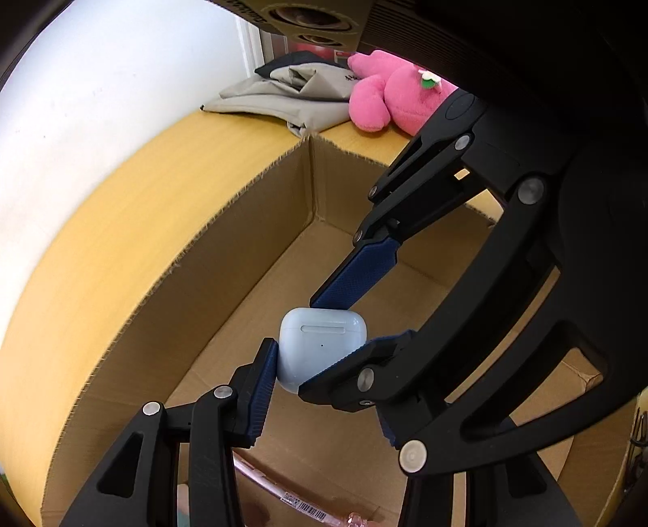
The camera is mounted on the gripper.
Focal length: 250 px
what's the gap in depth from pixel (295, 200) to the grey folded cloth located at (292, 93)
0.160 m.
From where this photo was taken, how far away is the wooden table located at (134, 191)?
0.301 m.
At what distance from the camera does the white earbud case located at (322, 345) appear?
0.106 m.
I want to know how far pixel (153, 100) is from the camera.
0.353 m.
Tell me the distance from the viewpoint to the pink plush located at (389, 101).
0.273 m.
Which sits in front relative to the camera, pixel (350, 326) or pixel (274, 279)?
Pixel (350, 326).
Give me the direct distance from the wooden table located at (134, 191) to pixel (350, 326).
0.404 m.
